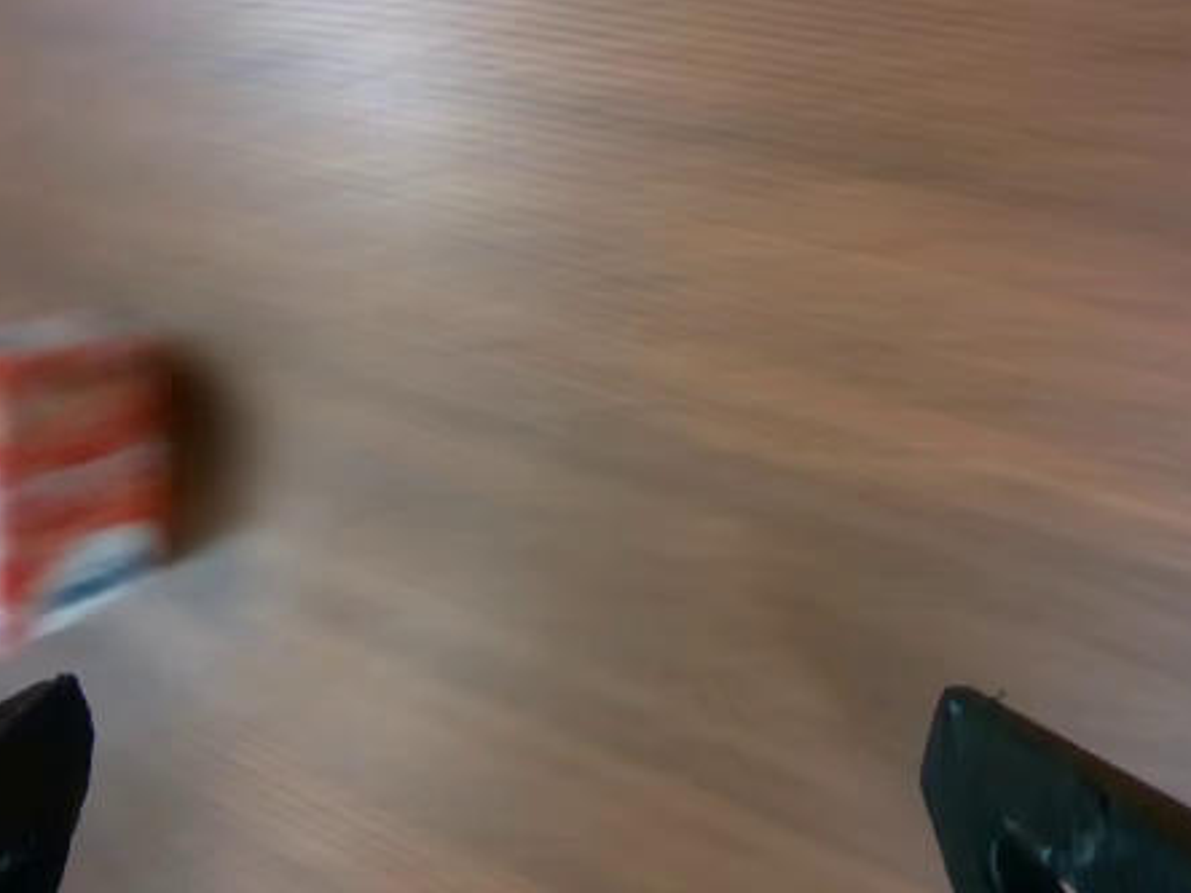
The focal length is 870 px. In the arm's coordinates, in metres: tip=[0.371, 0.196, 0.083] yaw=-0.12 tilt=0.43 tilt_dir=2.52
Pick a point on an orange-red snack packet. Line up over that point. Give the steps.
Orange-red snack packet: pixel (22, 451)
Where the gripper would land: (677, 482)
Gap right in the picture ~ -0.134 m
Gap up in the picture ~ 0.003 m
Picture right, in the arm's axes = (cos(yaw), sin(yaw)) = (cos(-0.12), sin(-0.12)) = (0.993, -0.120)
Picture up, in the arm's axes = (-sin(yaw), cos(yaw)) = (0.120, 0.993)
Move = gap right * picture right + gap up * picture up = -0.134 * (0.993, -0.120) + 0.003 * (0.120, 0.993) = (-0.133, 0.019) m
Target = tip + move = (0.371, 0.196) + (-0.133, 0.019) = (0.238, 0.215) m
Length of the move = sqrt((-0.133)**2 + 0.019**2) = 0.134 m
Lined up already (within 0.02 m)? 0.134 >= 0.02, so no
